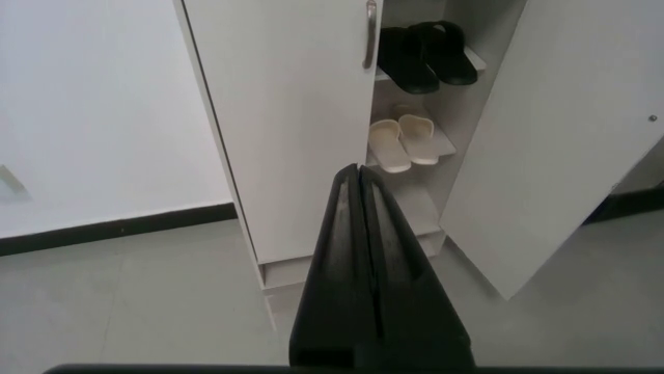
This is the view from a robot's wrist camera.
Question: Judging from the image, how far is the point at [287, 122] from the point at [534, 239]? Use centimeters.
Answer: around 54.7 cm

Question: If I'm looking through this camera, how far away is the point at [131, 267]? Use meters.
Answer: around 0.959 m

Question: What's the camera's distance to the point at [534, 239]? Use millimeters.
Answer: around 690 mm

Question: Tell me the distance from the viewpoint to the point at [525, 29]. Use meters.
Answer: around 0.512 m

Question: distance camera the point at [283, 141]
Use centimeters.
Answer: around 56.1 cm

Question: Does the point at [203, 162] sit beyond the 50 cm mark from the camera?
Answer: yes

